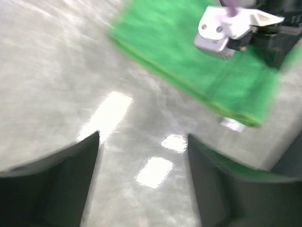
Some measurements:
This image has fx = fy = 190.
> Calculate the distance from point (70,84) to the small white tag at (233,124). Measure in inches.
11.3 inches.
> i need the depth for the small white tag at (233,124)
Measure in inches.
12.6 inches.
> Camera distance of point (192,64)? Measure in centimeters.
31.0 centimeters.
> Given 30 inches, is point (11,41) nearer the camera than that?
Yes.
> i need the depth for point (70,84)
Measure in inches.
12.2 inches.
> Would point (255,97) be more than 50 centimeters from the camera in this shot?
No.
